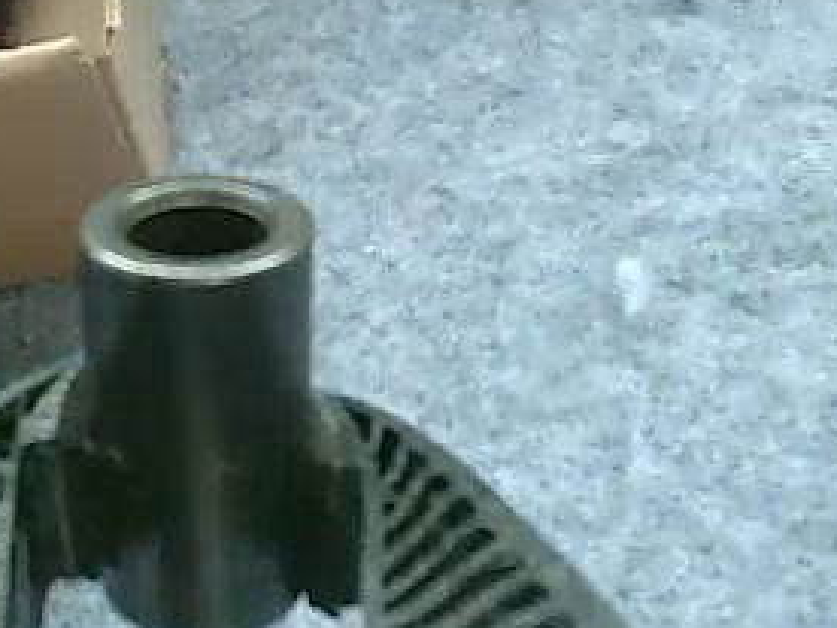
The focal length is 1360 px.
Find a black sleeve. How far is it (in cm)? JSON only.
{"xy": [189, 380], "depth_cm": 10.0}
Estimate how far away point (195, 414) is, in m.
0.101
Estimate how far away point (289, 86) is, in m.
0.236
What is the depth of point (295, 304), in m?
0.103
